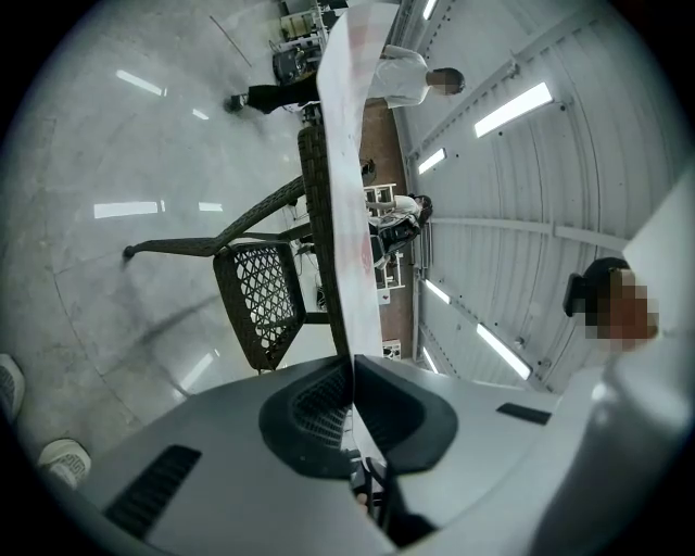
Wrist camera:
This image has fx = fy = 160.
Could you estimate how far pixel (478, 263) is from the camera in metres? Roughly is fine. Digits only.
2.8
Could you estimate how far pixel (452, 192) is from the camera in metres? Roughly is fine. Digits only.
3.2
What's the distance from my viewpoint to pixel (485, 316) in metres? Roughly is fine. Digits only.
2.6
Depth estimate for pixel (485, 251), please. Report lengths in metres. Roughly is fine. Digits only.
2.5
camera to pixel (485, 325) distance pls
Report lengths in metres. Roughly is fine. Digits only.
2.6
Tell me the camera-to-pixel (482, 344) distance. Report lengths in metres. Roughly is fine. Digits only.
2.6
